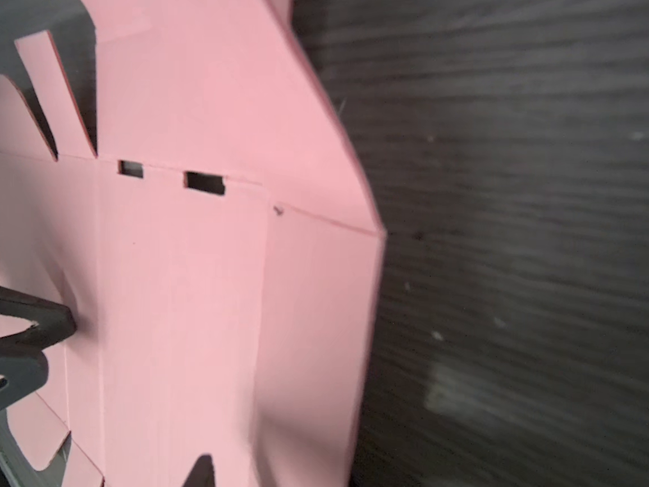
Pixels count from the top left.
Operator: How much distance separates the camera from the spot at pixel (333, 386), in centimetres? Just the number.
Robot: 8.3
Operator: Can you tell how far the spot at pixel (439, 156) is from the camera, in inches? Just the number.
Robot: 3.1
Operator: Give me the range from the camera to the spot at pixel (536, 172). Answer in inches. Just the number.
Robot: 2.8
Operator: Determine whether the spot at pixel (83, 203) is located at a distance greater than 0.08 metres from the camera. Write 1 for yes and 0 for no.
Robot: 1
